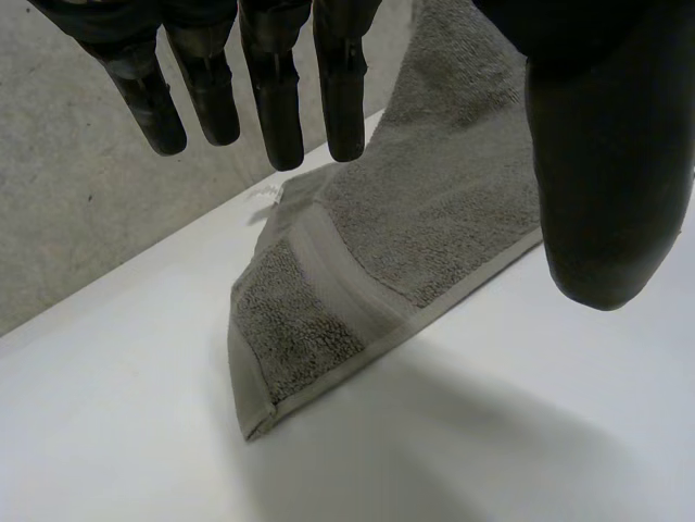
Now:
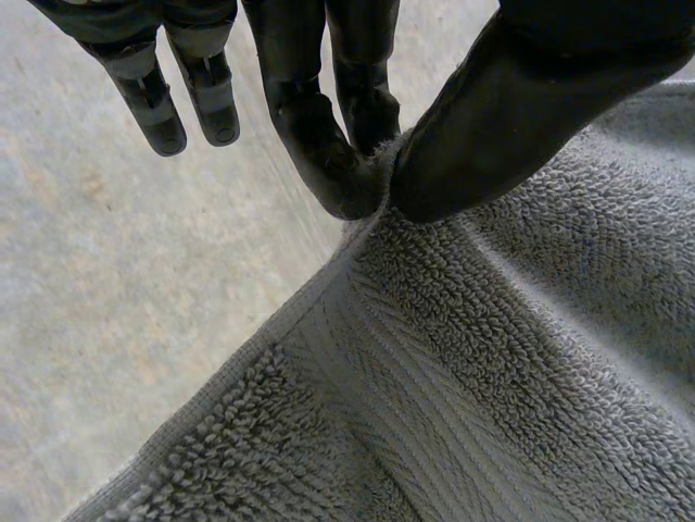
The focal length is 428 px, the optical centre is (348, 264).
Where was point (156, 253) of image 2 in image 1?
out of view
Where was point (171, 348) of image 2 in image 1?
[10, 178]
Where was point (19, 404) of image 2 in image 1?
out of view
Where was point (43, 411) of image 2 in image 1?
out of view
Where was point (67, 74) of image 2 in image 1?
out of view
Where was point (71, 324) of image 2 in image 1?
out of view
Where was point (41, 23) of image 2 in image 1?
out of view
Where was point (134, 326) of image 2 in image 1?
out of view
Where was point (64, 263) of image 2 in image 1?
out of view
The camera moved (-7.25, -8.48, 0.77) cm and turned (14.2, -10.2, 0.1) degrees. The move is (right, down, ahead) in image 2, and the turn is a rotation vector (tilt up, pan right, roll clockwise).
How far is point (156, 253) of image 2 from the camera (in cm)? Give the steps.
In image 1: out of view, so can't triangulate
Estimated depth: about 60.0 cm
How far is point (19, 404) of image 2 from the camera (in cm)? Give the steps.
In image 1: out of view, so can't triangulate
Estimated depth: about 54.1 cm
